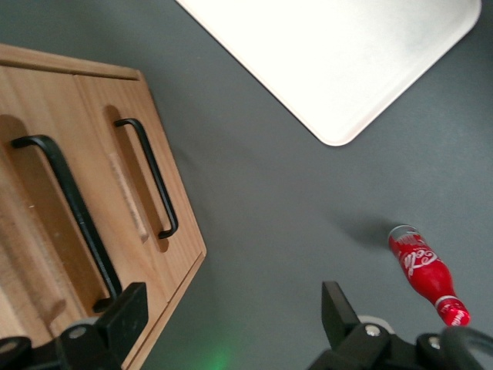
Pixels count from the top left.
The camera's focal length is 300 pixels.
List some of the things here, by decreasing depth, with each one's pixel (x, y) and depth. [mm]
1. white tray: [336, 65], 435 mm
2. red Coca-Cola bottle: [423, 269], 384 mm
3. wooden cabinet: [50, 280], 244 mm

